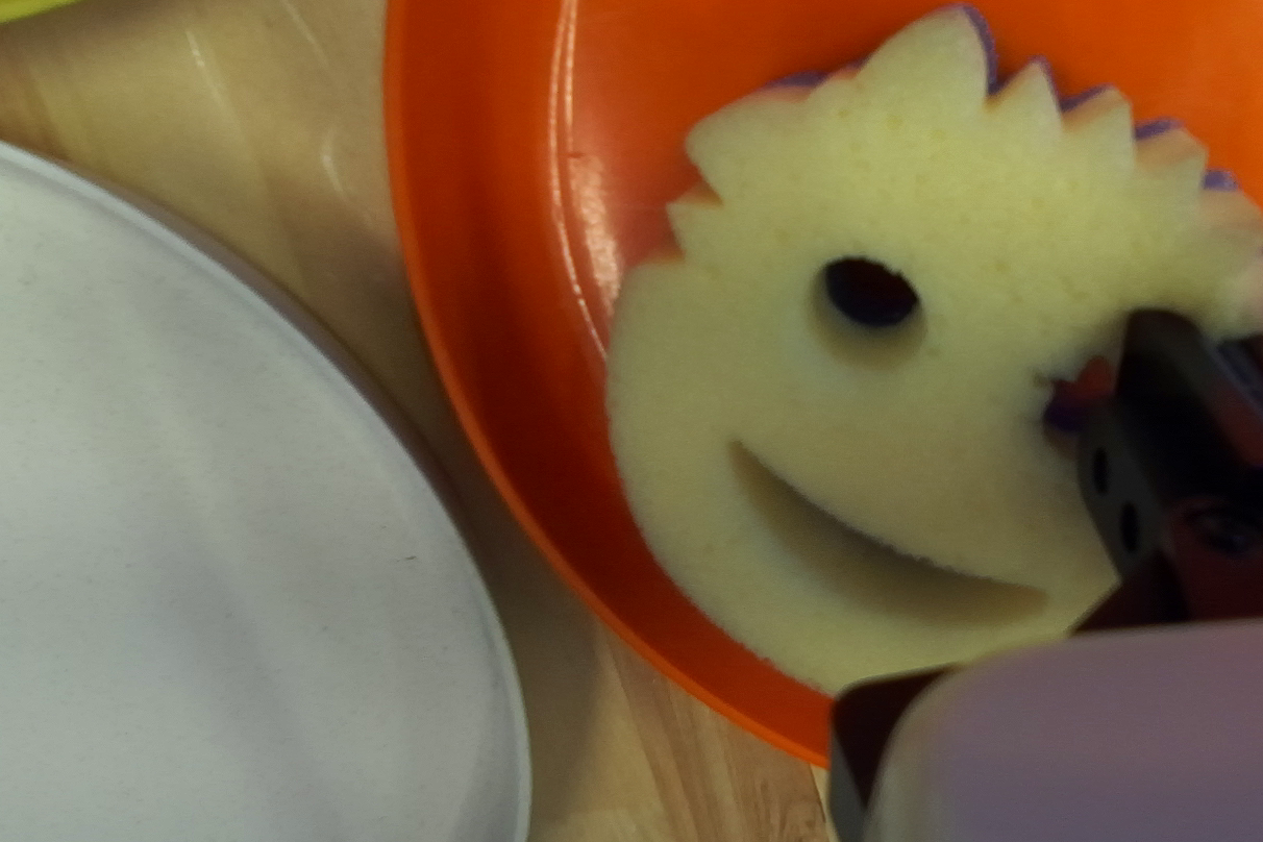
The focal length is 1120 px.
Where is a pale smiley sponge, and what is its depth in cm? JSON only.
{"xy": [932, 227], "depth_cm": 15.1}
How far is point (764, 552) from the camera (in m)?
0.176
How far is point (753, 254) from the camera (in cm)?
15.9
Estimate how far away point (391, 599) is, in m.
0.236
